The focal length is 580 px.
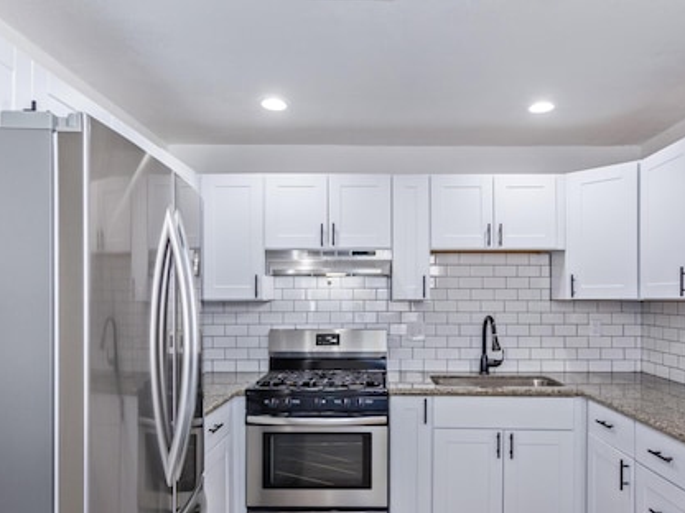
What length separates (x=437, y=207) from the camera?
364 centimetres

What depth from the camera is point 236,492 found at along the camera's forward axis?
319cm

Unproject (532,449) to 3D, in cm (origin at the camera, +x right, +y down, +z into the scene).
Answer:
(107, 109, 315)

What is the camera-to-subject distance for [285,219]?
368cm

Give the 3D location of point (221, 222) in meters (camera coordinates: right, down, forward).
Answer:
(-0.76, -0.21, 3.71)

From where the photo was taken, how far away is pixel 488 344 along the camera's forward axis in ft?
12.5

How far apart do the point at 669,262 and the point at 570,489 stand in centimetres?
137

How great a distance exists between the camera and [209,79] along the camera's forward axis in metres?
2.81

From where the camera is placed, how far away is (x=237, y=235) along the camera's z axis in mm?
3695

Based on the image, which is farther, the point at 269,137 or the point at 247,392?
the point at 269,137

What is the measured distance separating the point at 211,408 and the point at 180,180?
4.21 feet

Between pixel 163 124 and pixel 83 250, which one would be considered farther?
pixel 163 124

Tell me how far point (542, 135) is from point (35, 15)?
2804mm

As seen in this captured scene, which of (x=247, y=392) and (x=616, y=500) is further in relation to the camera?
(x=247, y=392)

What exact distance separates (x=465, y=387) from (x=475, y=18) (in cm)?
202

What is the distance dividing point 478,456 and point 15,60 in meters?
2.82

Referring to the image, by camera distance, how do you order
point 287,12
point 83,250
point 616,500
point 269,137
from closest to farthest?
point 83,250
point 287,12
point 616,500
point 269,137

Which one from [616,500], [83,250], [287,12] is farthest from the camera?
[616,500]

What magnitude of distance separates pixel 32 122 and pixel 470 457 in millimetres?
2779

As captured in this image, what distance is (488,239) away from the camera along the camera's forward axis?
3606mm

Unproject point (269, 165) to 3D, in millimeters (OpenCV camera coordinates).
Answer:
(-499, -623, 4045)

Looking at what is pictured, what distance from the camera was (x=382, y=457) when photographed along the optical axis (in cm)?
317

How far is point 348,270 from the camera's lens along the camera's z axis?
12.1 ft
